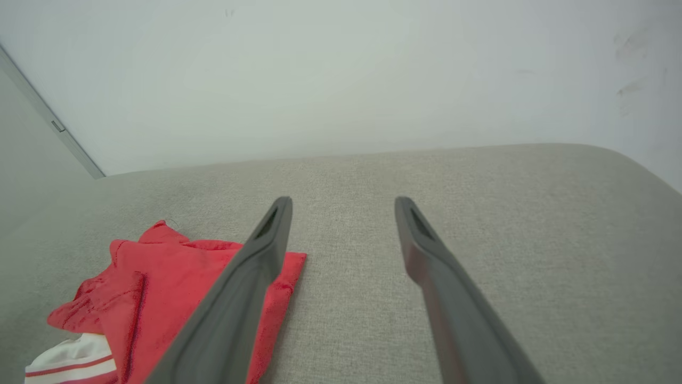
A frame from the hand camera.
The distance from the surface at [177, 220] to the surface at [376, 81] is 43.2 cm.
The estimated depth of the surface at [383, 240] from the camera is 28.1 cm.
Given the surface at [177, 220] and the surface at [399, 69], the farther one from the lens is the surface at [399, 69].
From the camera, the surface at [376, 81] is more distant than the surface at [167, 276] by 28.4 cm.
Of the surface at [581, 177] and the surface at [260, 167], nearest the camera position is the surface at [581, 177].
